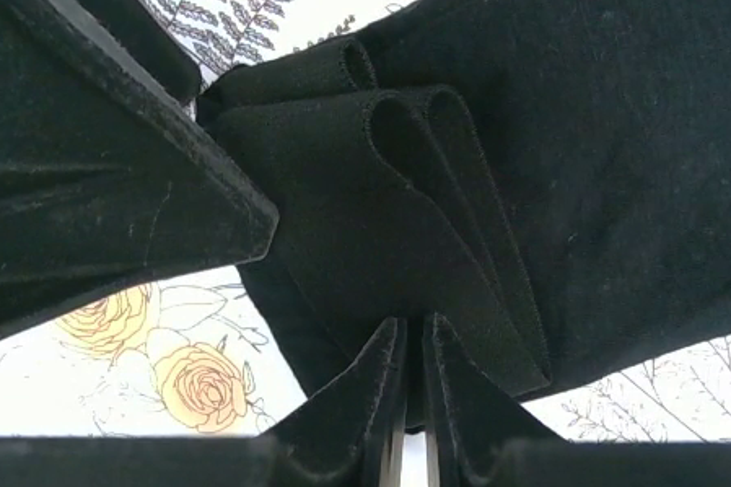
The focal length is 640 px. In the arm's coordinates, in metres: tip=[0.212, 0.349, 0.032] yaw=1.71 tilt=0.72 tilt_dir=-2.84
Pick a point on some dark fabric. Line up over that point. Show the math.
Dark fabric: at (692, 67)
Spot straight below the gripper: (414, 332)
Gap right in the picture: about 0.060 m
Gap up in the picture: about 0.059 m
Picture right, in the arm's axes = (cos(yaw), sin(yaw)) = (cos(1.71), sin(1.71)) = (-0.139, 0.990)
Picture up, in the arm's axes = (-sin(yaw), cos(yaw)) = (-0.990, -0.139)
Move = gap right * picture right + gap up * picture up = 0.060 * (-0.139, 0.990) + 0.059 * (-0.990, -0.139) = (-0.067, 0.051) m
New position = tip + move = (0.212, 0.349) + (-0.067, 0.051) = (0.145, 0.400) m
Distance to move = sqrt((-0.067)^2 + 0.051^2) = 0.084 m
Lined up to begin with (within 0.02 m)? 0.084 >= 0.02, so no
